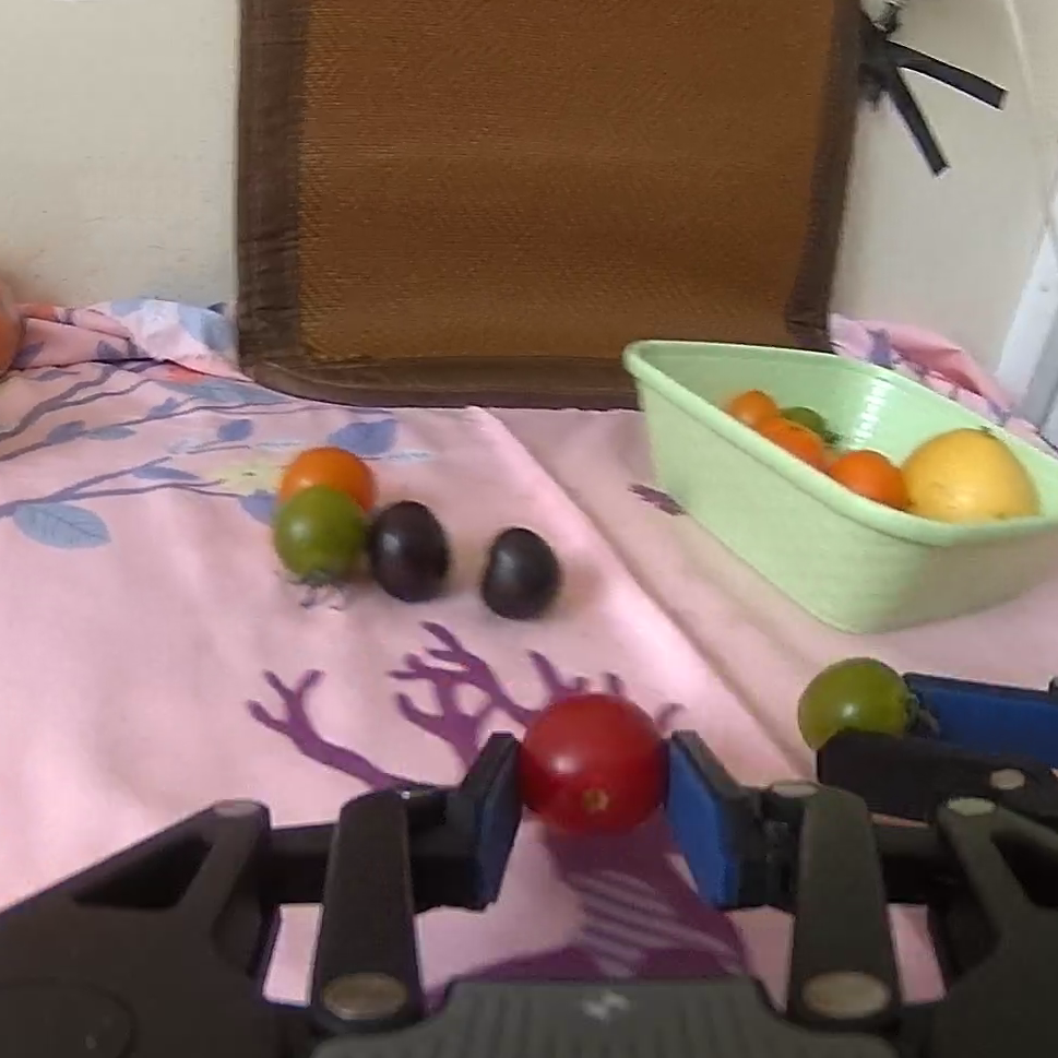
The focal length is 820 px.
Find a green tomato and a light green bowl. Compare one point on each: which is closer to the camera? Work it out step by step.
Green tomato: pixel (854, 691), depth ~ 18.3 cm
Light green bowl: pixel (859, 563), depth ~ 24.9 cm
Depths: 18.3 < 24.9
Closer to the camera: green tomato
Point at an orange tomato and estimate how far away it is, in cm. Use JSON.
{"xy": [339, 470], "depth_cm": 25.1}
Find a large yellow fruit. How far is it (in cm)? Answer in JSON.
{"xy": [963, 475], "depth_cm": 29.4}
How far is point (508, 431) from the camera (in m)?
0.346
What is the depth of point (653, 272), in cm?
48.7
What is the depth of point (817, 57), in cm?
44.0
